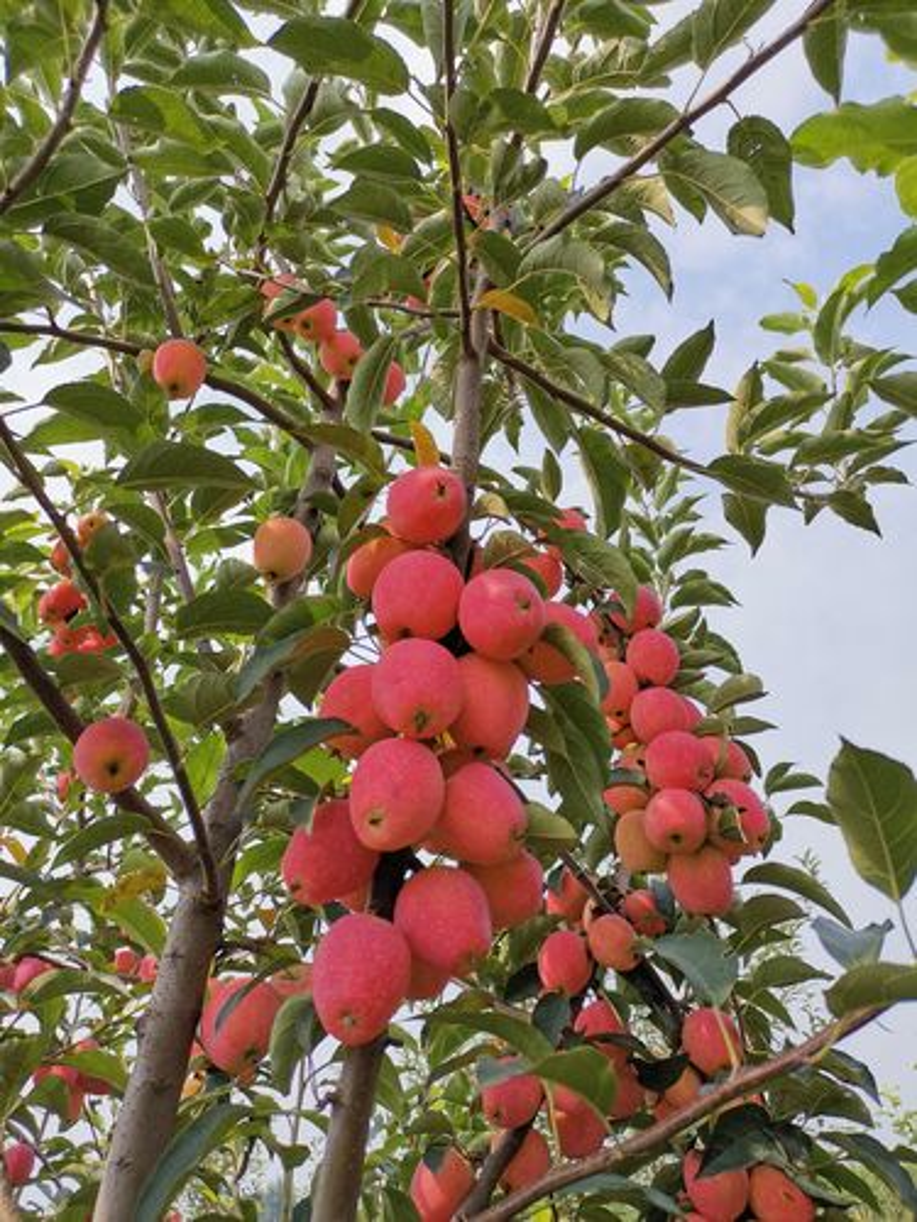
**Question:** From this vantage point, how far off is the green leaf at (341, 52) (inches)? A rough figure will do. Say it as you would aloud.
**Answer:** Twenty-eight inches.

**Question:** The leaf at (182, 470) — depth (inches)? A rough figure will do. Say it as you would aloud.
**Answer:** Thirty-one inches.

